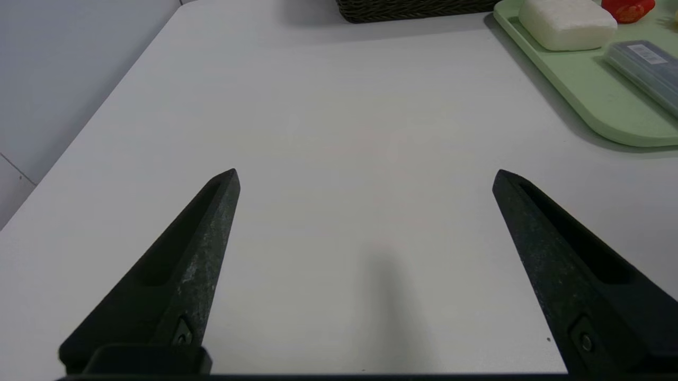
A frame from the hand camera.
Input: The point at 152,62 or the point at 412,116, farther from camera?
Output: The point at 152,62 lies farther out.
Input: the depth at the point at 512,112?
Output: Close to 11.0 in.
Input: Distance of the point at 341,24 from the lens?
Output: Around 16.8 in.
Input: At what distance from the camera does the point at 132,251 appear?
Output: 8.7 in, roughly.
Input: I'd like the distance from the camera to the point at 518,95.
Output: About 11.6 in from the camera.
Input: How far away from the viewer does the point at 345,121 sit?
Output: The depth is 11.5 in.
